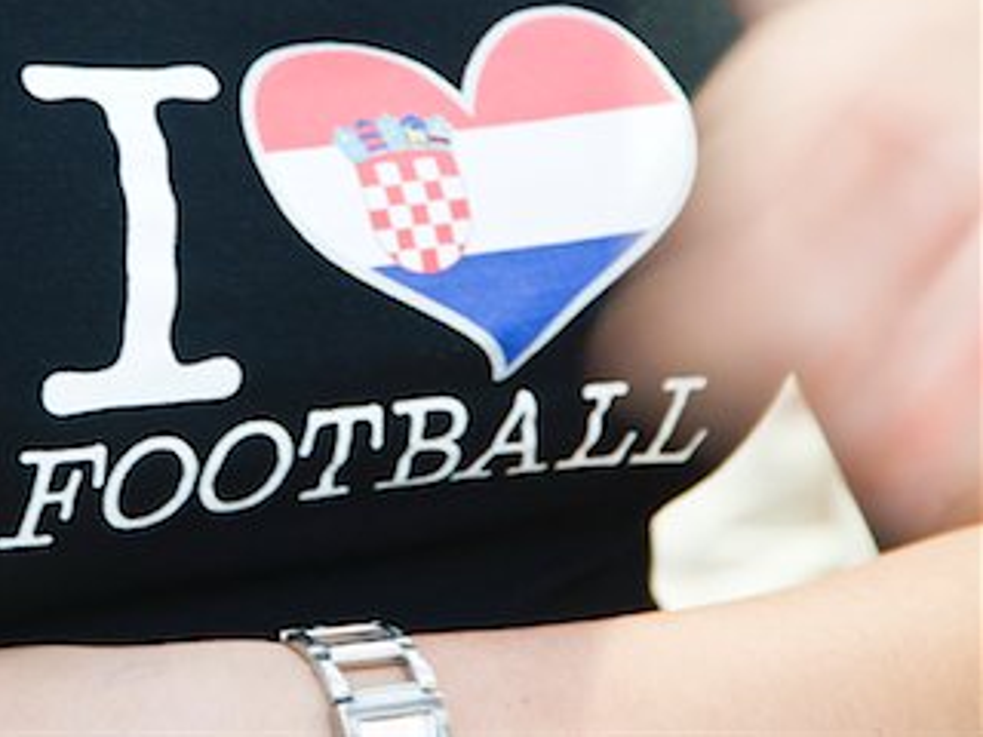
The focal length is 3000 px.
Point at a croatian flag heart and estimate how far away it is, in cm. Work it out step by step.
Pixel: (480, 170)
Endpoints: (253, 155), (692, 179)
Size in pixels = √((692 − 253)² + (179 − 155)²) = 440 px
Real size ≈ 10.8 cm
Distance = focal length × real size ÷ size in pixels = 3000 × 10.8 ÷ 440 = 73.6 cm
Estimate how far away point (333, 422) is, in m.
0.714
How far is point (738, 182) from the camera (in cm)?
78.1
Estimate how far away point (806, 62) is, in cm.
81.4
